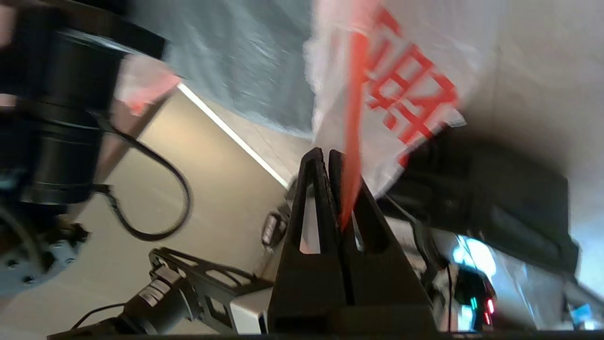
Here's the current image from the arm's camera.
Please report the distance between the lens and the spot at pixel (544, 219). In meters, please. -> 0.406 meters.
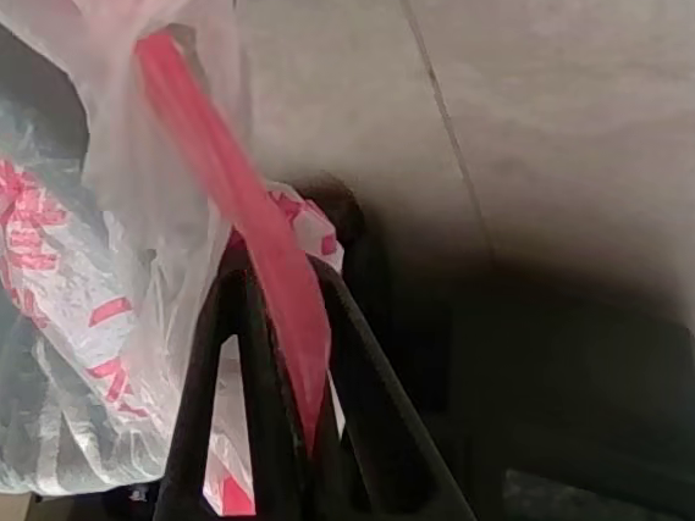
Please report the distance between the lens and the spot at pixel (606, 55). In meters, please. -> 0.424 meters.
